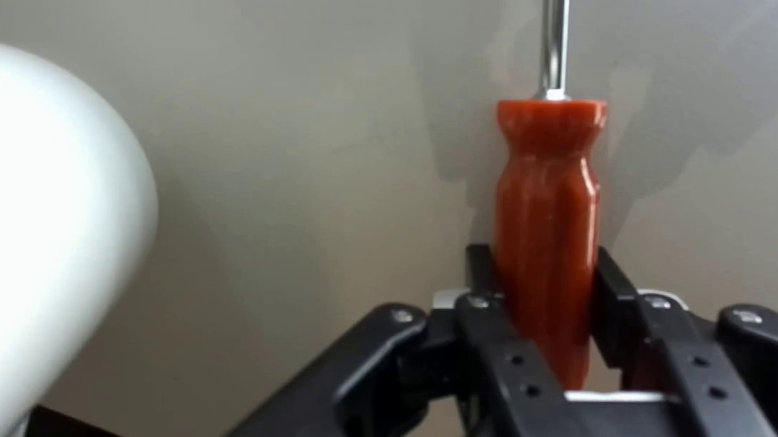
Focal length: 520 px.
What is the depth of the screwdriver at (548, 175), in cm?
13.8
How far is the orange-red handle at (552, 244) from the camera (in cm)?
14.3
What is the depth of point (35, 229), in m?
0.088
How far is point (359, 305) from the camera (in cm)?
17.5
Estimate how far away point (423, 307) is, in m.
0.178
